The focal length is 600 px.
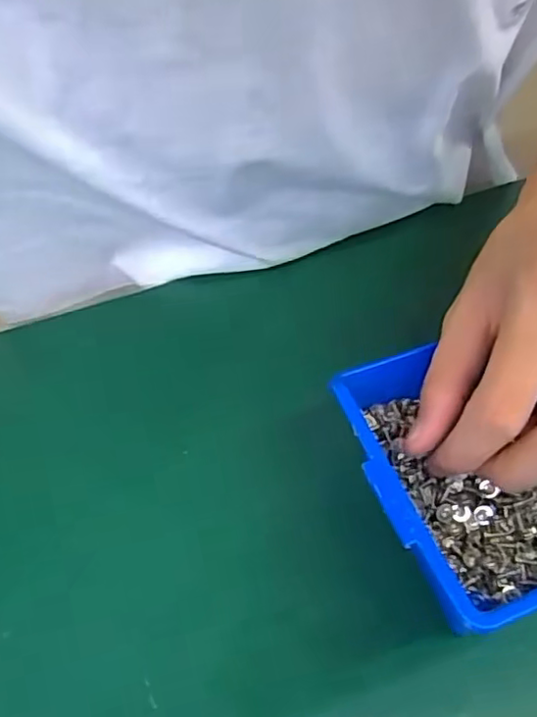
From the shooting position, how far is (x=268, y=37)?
8.68 inches

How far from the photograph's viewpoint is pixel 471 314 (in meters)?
0.230

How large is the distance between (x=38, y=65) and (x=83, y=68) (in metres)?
0.014

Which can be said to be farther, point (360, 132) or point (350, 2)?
point (360, 132)

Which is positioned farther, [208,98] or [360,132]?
[360,132]

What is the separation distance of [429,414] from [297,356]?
0.132m

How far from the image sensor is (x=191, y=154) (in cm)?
26.3

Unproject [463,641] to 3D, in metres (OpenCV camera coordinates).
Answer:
(0.076, 0.109, 0.208)

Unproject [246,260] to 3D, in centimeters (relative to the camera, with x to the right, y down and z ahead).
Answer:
(-1.0, -4.8, 35.3)

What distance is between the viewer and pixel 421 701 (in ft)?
0.646

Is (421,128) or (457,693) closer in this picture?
(457,693)

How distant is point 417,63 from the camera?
247 mm

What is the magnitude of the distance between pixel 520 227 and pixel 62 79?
16.9cm

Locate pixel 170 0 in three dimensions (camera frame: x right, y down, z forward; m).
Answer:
(-0.027, -0.102, 0.211)

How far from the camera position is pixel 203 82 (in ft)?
0.771

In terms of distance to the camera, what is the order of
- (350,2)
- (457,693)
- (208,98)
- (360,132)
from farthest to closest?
(360,132), (208,98), (350,2), (457,693)

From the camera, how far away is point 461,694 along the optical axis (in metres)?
0.197

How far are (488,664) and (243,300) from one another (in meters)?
0.238

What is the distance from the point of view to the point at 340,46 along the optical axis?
0.230 m

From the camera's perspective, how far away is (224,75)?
0.762 feet

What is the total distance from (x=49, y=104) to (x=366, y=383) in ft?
0.491

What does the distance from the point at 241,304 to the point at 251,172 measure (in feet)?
0.329

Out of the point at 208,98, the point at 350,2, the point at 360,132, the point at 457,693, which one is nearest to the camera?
the point at 457,693
